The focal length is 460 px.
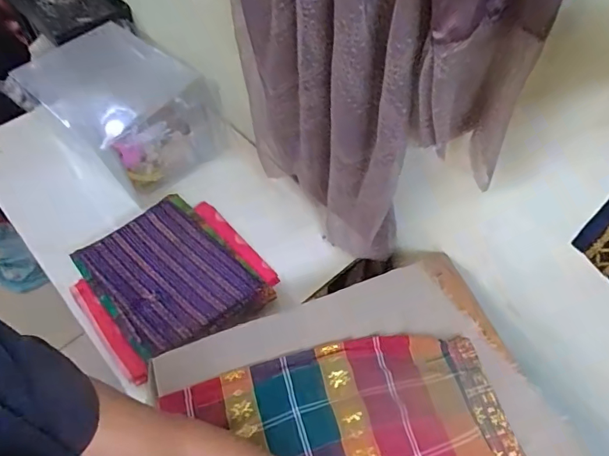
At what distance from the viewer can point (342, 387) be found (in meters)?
0.616

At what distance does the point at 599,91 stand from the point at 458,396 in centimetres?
39.8

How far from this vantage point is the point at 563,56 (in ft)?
1.354

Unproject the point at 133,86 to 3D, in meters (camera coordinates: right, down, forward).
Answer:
(-0.438, -0.360, 1.176)

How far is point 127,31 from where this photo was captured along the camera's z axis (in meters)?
1.056

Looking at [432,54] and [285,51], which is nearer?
[432,54]

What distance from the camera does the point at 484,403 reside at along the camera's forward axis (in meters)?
0.593

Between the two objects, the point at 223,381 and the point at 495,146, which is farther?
the point at 223,381

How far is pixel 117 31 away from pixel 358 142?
0.726 m

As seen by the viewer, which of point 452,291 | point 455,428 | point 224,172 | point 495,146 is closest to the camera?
point 495,146

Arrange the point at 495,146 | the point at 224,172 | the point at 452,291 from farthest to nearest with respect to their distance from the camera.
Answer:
1. the point at 224,172
2. the point at 452,291
3. the point at 495,146

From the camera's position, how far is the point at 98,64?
3.793ft

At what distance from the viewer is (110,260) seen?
0.819 metres

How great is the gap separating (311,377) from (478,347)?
0.242 metres

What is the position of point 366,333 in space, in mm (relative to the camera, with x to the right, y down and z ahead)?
(90, 154, 670)

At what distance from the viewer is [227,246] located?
879 millimetres

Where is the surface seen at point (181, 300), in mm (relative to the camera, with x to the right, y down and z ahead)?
(-207, 122, 778)

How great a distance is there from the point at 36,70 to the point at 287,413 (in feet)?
3.608

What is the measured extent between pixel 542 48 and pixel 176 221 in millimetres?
680

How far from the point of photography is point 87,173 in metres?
1.010

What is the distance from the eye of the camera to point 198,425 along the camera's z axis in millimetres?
411

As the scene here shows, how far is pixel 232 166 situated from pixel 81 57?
52.8cm
